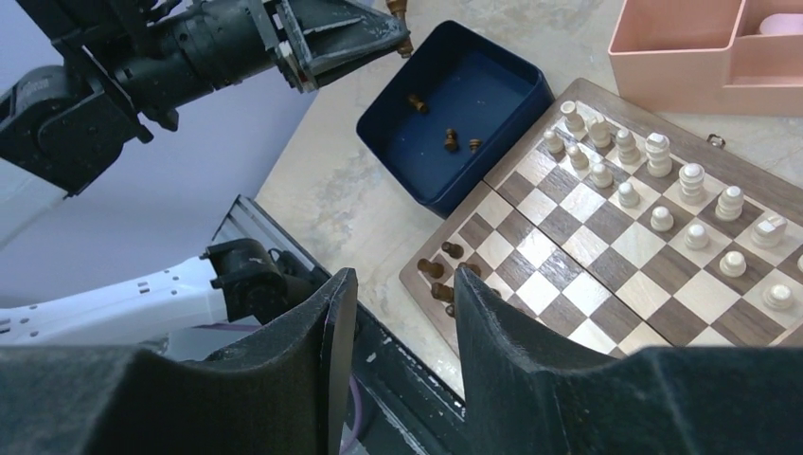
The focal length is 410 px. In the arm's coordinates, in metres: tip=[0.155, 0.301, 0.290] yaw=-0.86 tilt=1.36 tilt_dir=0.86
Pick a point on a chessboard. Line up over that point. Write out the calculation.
Chessboard: at (603, 277)
Going straight down, the gripper lands at: (577, 353)
Error right in the image ≈ 0.032 m
Error up in the image ≈ 0.060 m
Image right, in the arm's axes = (cos(yaw), sin(yaw)) = (cos(-0.86), sin(-0.86)) = (0.652, -0.758)
Image up, in the arm's axes = (-sin(yaw), cos(yaw)) = (0.758, 0.652)
Move = error right × image right + error up × image up = 0.032 × (0.652, -0.758) + 0.060 × (0.758, 0.652) = (0.066, 0.015) m
Target = tip + move = (0.155, 0.301) + (0.066, 0.015) = (0.221, 0.316) m
Distance to move = √(0.066² + 0.015²) = 0.068 m
Lined up to begin with (within 0.02 m)? 0.068 ≥ 0.02, so no
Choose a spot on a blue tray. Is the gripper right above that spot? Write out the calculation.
Blue tray: at (483, 90)
Going straight down, the gripper lands at: (577, 353)
Error right in the image ≈ -0.064 m
Error up in the image ≈ 0.321 m
Image right, in the arm's axes = (cos(yaw), sin(yaw)) = (cos(-0.86), sin(-0.86)) = (0.652, -0.758)
Image up, in the arm's axes = (-sin(yaw), cos(yaw)) = (0.758, 0.652)
Move = error right × image right + error up × image up = -0.064 × (0.652, -0.758) + 0.321 × (0.758, 0.652) = (0.202, 0.258) m
Target = tip + move = (0.155, 0.301) + (0.202, 0.258) = (0.357, 0.559) m
Distance to move = √(0.202² + 0.258²) = 0.328 m
Lined up (within 0.02 m)? 0.328 ≥ 0.02, so no
